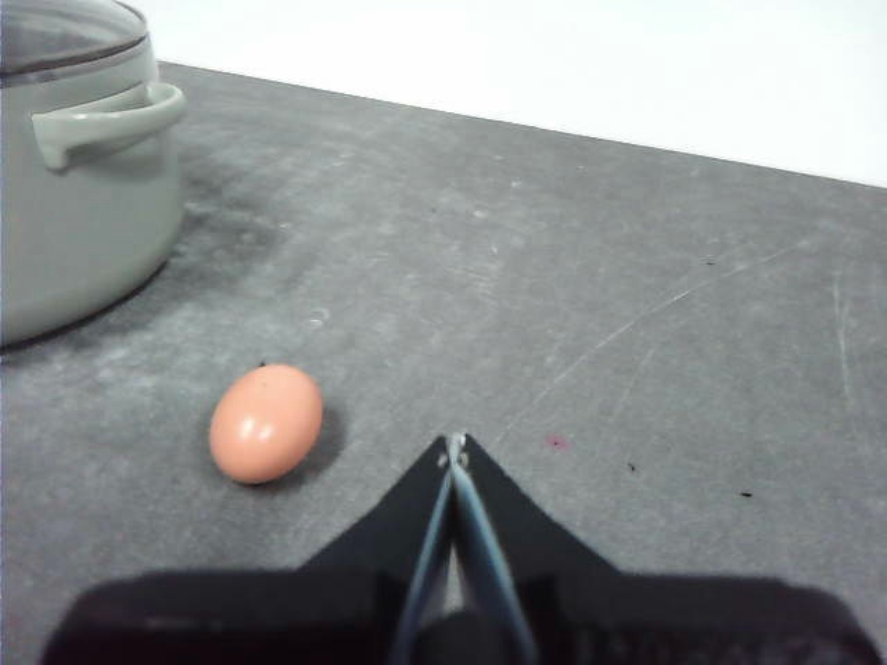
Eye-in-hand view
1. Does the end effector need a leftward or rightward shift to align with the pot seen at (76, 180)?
left
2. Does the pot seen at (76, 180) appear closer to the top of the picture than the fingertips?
yes
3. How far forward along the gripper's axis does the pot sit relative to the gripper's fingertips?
roughly 17.7 cm
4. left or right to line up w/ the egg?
left
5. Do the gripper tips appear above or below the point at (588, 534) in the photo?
above
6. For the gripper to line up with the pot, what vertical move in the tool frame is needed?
up 3.3 cm
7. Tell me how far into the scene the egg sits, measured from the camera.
roughly 25.1 cm
